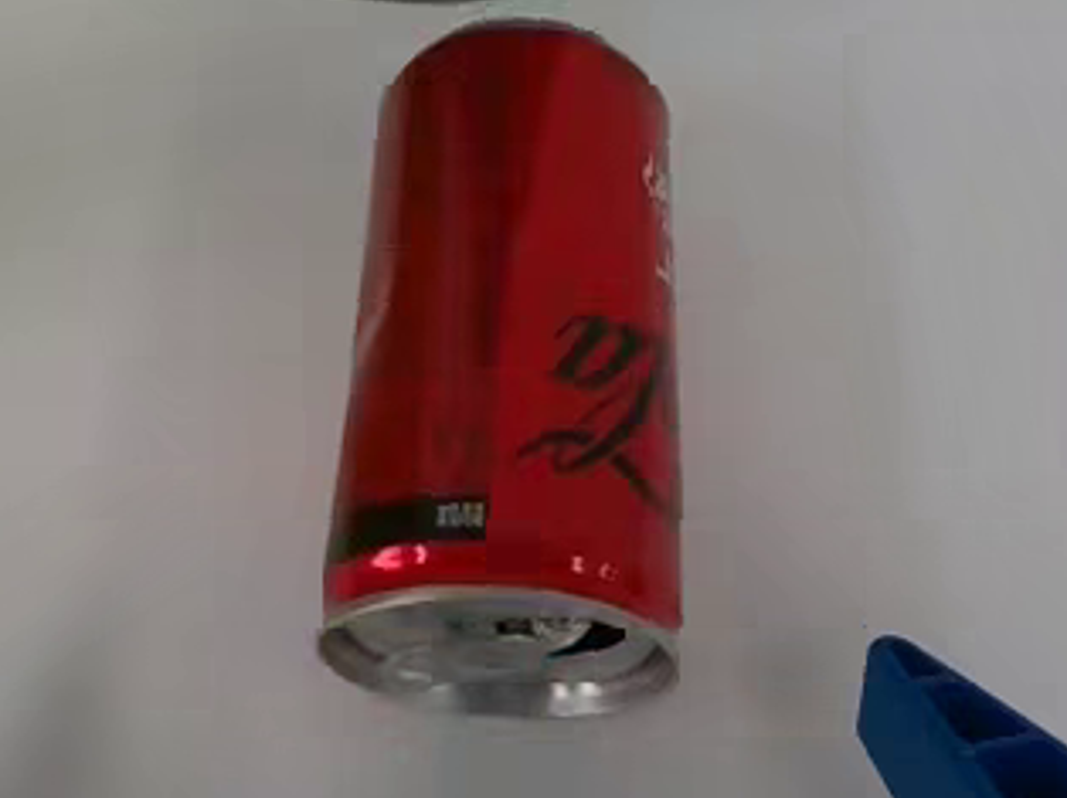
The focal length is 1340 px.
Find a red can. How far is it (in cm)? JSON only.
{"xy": [511, 443], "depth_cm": 18.2}
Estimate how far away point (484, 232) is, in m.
0.20
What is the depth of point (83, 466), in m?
0.24
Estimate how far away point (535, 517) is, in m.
0.18
